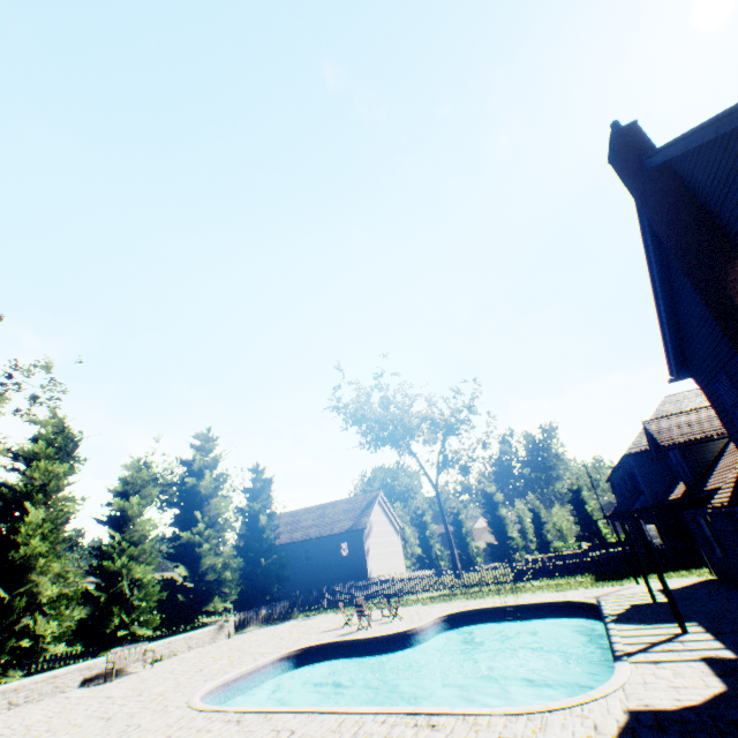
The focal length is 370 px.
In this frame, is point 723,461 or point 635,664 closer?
point 635,664

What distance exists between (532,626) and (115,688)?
57.6 feet

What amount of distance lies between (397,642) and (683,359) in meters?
15.5

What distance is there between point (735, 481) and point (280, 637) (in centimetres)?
2041

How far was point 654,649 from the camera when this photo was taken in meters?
9.21

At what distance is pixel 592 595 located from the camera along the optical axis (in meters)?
17.0

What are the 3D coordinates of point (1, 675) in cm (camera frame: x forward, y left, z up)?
(1542, 1535, -1280)

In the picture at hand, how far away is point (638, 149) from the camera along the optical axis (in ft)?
30.8

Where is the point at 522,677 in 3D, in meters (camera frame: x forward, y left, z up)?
(15.98, -6.67, -13.36)

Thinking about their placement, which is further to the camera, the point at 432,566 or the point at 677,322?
the point at 432,566

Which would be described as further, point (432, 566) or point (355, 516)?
point (432, 566)

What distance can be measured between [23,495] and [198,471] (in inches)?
430

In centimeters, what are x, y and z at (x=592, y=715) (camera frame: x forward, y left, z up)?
(659, -398, -618)

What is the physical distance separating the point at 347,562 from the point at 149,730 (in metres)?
33.7

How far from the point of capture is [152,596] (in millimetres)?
20172

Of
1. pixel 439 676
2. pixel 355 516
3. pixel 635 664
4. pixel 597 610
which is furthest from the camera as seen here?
pixel 355 516

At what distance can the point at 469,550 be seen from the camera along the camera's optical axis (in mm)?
53188

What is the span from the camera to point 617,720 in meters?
6.30

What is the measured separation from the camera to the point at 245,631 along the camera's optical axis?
23734 millimetres

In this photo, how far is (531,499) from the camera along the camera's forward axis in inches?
2023

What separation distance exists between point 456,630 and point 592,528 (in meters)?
38.8

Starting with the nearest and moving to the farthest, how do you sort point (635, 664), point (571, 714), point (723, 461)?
point (571, 714)
point (635, 664)
point (723, 461)

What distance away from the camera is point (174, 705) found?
35.8 ft
